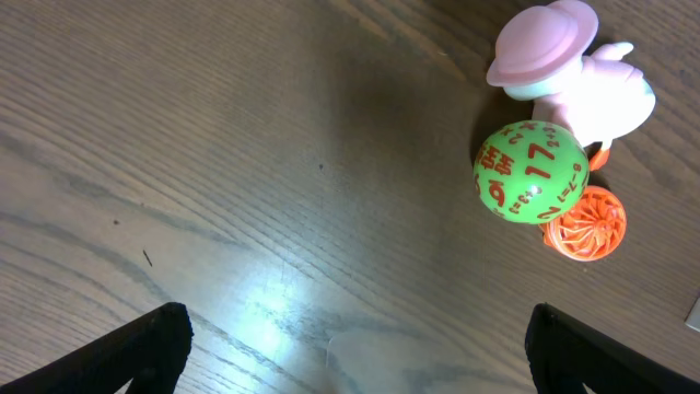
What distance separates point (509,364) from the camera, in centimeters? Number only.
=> 27.0
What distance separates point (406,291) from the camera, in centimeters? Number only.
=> 26.6
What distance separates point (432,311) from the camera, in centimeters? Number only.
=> 26.7
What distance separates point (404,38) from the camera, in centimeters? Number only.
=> 25.4
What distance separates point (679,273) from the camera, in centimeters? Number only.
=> 26.7
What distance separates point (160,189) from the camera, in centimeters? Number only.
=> 25.9
